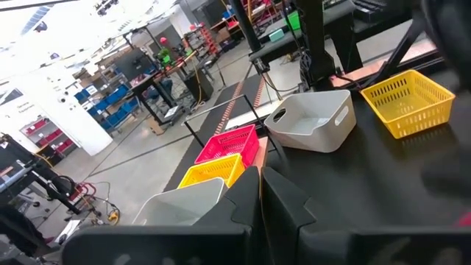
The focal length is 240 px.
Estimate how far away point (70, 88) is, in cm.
448.3
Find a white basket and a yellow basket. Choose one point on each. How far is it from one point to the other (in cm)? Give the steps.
White basket: pixel (311, 107), depth ~ 66.9 cm
Yellow basket: pixel (409, 101), depth ~ 52.3 cm
Offset in the image plane ~ 17.3 cm
Depth offset = 66.9 - 52.3 = 14.6 cm
Distance = sqrt(offset in the image plane**2 + depth offset**2) = sqrt(17.3**2 + 14.6**2) = 22.6 cm
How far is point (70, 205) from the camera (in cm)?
312.0
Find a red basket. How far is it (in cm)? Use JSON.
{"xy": [236, 142], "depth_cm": 65.0}
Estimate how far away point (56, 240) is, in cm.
293.1
